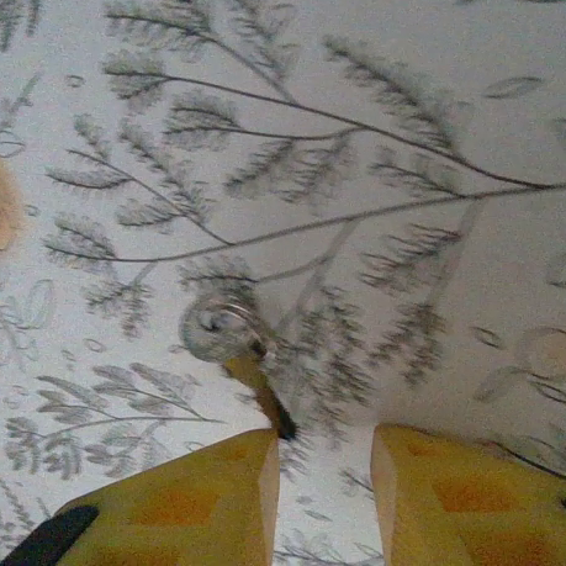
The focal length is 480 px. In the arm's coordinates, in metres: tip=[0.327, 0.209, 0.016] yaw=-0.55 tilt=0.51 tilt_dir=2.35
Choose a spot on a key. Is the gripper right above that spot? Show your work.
Key: pixel (233, 350)
Where the gripper would land: (339, 440)
Gap right in the picture: about -0.024 m
Gap up in the picture: about 0.015 m
Picture right, in the arm's axes = (cos(yaw), sin(yaw)) = (cos(-0.55), sin(-0.55)) = (0.853, -0.523)
Picture up, in the arm's axes = (-sin(yaw), cos(yaw)) = (0.523, 0.853)
Move = gap right * picture right + gap up * picture up = -0.024 * (0.853, -0.523) + 0.015 * (0.523, 0.853) = (-0.013, 0.025) m
New position = tip + move = (0.327, 0.209) + (-0.013, 0.025) = (0.314, 0.234) m
Distance to move = sqrt((-0.013)^2 + 0.025^2) = 0.028 m
Lined up (within 0.02 m)? 0.028 >= 0.02, so no
